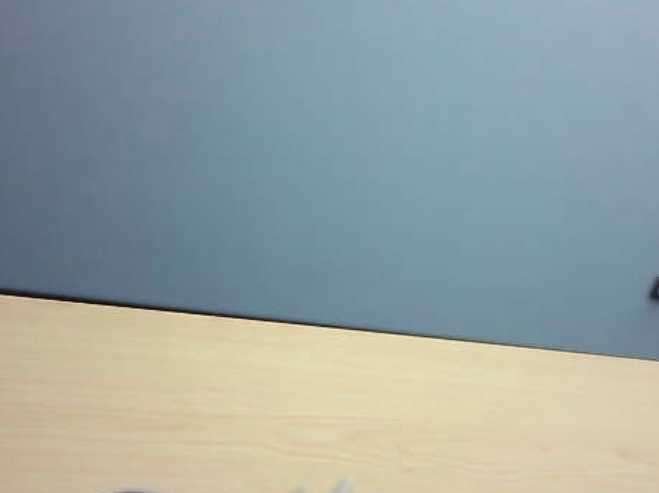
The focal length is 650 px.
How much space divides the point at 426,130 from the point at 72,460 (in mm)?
1443

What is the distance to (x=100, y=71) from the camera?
1.71 meters

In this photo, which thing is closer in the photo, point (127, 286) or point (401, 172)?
point (401, 172)

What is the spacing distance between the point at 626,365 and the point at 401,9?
112.7 centimetres

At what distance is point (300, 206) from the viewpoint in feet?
6.20

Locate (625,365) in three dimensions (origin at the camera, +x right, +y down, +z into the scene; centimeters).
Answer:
(39.5, 15.9, 85.1)

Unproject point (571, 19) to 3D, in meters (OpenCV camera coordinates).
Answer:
(0.633, -0.593, 1.709)

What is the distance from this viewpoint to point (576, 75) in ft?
5.82

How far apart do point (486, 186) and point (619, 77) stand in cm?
46.1

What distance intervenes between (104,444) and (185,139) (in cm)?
132.7

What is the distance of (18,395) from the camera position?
59.1 cm

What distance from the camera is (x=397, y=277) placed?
2.02 metres

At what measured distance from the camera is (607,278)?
2.10 meters

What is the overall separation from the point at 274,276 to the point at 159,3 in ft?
2.63

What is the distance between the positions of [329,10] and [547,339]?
1.29m

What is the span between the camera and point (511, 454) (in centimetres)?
64.2

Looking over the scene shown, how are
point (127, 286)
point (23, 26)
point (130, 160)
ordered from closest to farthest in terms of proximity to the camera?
point (23, 26) → point (130, 160) → point (127, 286)

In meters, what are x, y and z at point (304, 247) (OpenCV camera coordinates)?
(-0.073, 0.002, 1.951)

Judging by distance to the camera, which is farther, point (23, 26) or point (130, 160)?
point (130, 160)

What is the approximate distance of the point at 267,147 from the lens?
1.80 m

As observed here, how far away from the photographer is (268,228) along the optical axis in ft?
6.30

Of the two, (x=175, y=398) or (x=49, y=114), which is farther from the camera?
(x=49, y=114)

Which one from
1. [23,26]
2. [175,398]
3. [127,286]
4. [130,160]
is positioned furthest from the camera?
[127,286]
